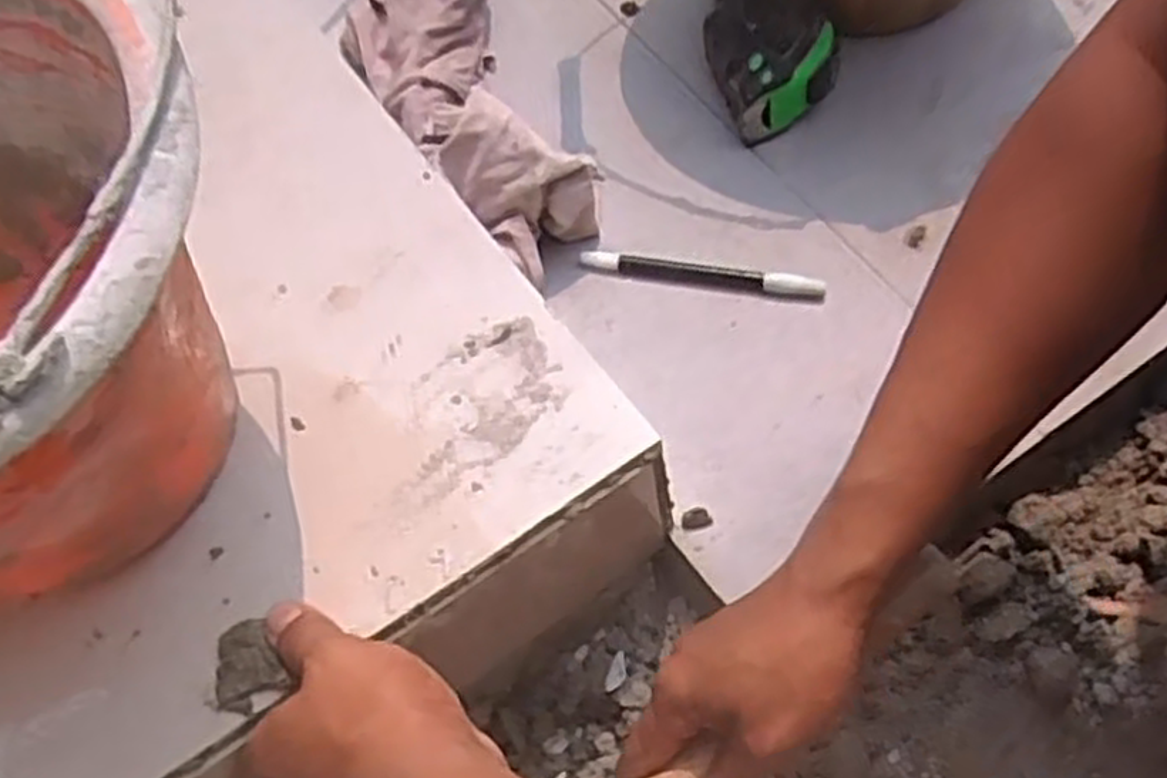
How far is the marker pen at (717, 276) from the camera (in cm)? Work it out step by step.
Edge pixels: (576, 259), (826, 292)
Physical span across the view: about 14.9 cm
Span in the image = sqrt((826 - 576)^2 + (292 - 259)^2) = 252 px
Focal length: about 1040 px
Distance from the camera = focal length * physical span / span in the image = 1040 * 14.9 / 252 = 61.5 cm
